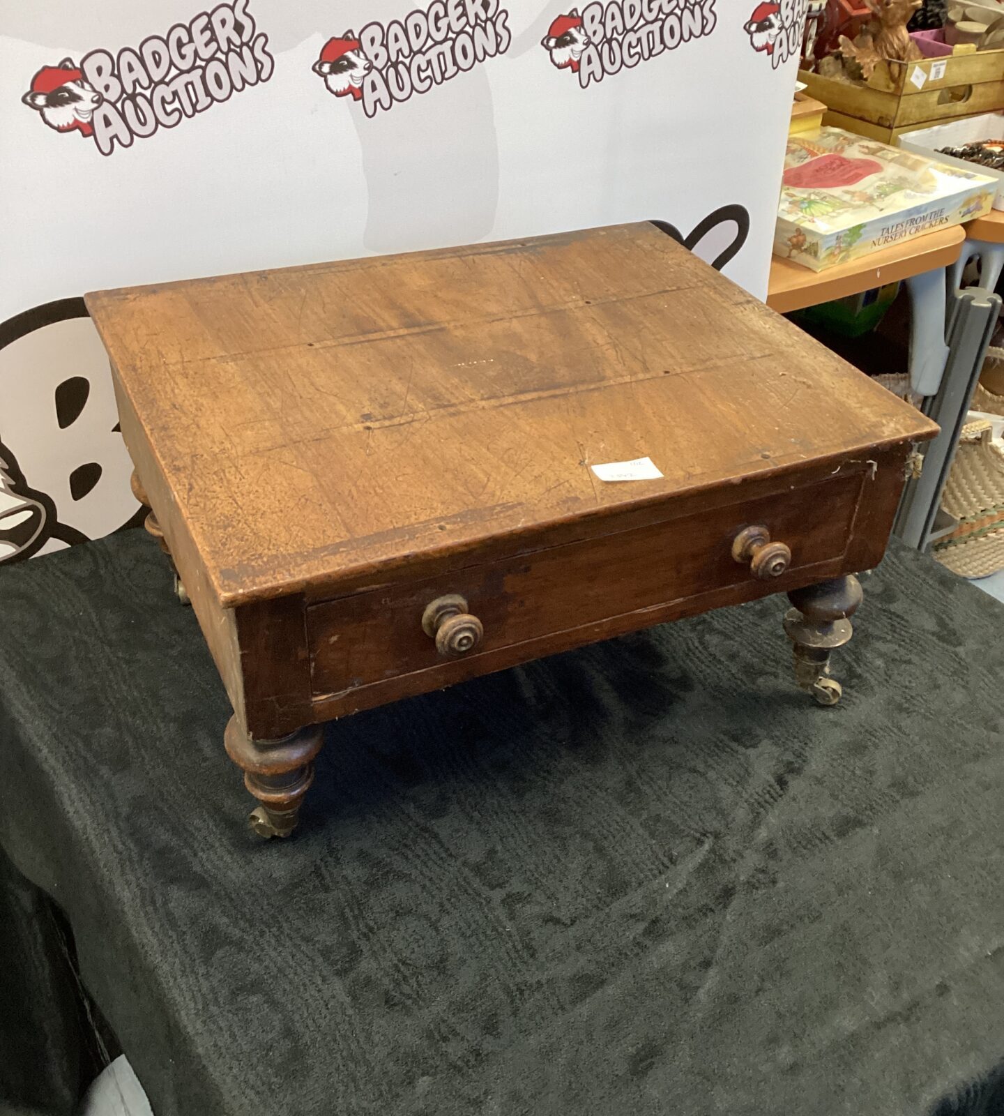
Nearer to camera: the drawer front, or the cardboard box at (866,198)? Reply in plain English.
The nearer to the camera, of the drawer front and the cardboard box at (866,198), is the drawer front.
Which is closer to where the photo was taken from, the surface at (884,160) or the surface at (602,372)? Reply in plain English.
Depth-wise, of the surface at (884,160) and the surface at (602,372), the nearer is the surface at (602,372).
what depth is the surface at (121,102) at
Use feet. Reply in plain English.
The surface at (121,102) sits 4.9 feet from the camera.
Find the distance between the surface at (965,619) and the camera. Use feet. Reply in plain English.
In camera coordinates, the surface at (965,619) has a depth of 5.4 feet.
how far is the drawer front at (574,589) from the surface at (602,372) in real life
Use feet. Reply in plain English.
As the crow flies, the surface at (602,372) to the drawer front at (574,589) is 0.7 feet.
